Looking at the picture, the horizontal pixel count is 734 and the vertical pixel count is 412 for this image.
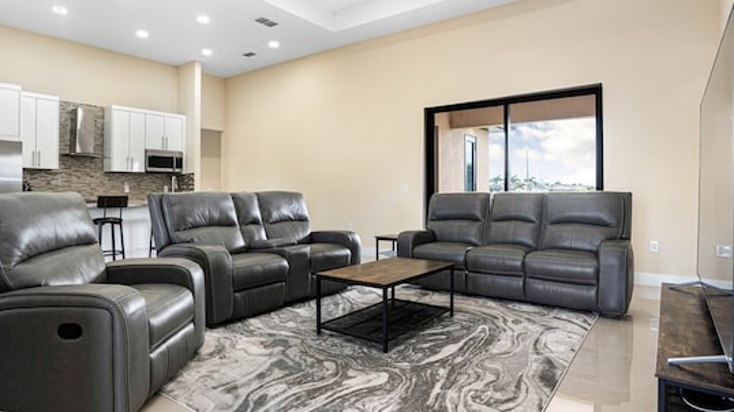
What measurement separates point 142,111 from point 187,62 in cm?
139

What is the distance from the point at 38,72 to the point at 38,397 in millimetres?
6422

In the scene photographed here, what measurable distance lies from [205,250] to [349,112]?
454 cm

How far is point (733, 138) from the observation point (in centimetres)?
134

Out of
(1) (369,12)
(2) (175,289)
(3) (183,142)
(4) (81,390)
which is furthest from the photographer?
(3) (183,142)

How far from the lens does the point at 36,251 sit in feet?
6.66

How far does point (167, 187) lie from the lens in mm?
7836

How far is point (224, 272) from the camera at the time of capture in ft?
10.3

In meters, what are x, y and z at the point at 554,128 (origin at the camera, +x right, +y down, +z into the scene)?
(2.29, -0.94, 5.56)

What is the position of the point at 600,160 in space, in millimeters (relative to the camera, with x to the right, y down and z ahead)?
(2635, -516, 5158)

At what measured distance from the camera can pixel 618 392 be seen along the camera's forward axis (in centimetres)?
226

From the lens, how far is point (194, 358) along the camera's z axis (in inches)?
101

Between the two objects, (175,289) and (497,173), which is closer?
(175,289)

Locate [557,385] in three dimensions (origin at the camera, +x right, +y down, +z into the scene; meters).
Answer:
(0.98, 0.93, 2.34)

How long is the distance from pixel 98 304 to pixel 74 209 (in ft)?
3.43

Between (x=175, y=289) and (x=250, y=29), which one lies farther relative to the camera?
(x=250, y=29)

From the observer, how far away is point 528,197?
473 centimetres

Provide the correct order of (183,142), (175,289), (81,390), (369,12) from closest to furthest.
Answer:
(81,390)
(175,289)
(369,12)
(183,142)

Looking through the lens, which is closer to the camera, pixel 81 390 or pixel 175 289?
pixel 81 390

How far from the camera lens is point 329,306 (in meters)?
3.88

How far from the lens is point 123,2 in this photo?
5368 millimetres

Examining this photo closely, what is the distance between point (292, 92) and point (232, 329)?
561 cm

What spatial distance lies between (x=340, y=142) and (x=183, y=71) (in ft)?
11.2
